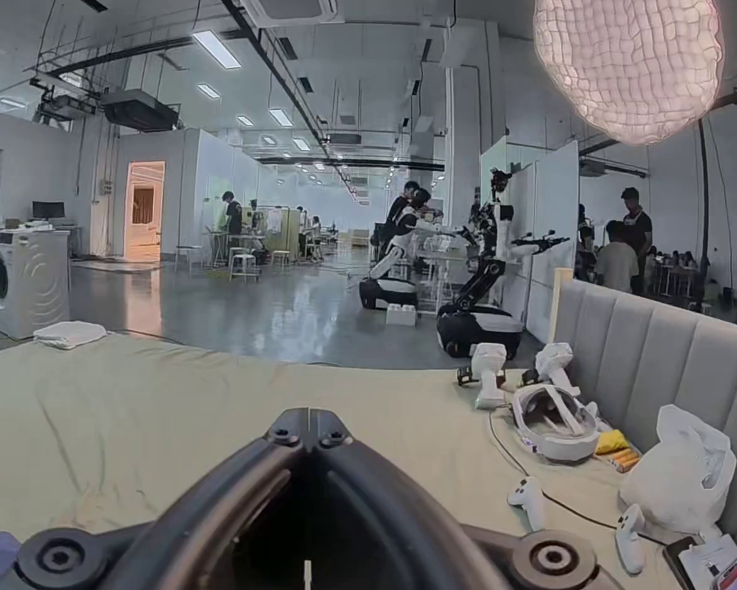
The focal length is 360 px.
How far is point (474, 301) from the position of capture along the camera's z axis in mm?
2917

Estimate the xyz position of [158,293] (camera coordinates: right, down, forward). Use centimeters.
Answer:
(-278.4, 3.4, 420.8)

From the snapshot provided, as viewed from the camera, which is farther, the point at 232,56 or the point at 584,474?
the point at 232,56

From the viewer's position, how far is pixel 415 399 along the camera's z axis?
40.90 inches

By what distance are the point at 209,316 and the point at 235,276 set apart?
2528 mm

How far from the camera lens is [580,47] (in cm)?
100.4

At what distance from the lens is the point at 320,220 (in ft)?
24.166

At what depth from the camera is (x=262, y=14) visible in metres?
2.808

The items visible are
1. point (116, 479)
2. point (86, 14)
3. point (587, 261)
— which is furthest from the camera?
point (86, 14)

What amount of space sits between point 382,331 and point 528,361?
141.4 centimetres

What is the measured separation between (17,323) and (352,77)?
26.051 ft

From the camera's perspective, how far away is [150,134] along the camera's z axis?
6165 mm

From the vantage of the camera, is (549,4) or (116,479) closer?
(116,479)

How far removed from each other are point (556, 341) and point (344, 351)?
6.337ft

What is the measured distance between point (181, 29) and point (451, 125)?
5.481 meters

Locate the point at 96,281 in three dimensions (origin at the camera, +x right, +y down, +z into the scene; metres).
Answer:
(-4.091, -0.105, 4.336)

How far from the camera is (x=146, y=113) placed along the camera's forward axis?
544.0 centimetres

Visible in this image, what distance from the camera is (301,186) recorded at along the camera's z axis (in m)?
7.270

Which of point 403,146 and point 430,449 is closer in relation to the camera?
point 430,449

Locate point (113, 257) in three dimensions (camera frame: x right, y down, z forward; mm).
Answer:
(-5336, -679, 6170)

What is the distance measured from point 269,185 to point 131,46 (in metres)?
4.430

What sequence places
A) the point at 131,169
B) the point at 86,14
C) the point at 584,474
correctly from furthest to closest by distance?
the point at 131,169 > the point at 86,14 > the point at 584,474

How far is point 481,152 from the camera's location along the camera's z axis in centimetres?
585.7
